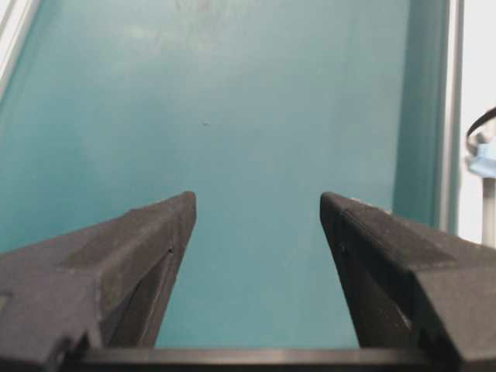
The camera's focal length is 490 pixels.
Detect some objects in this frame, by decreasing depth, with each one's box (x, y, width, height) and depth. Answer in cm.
light blue object: [0, 0, 445, 347]; 27.7 cm
light blue object: [469, 139, 27, 39]; 23.4 cm
black cable: [467, 107, 29, 32]; 20.1 cm

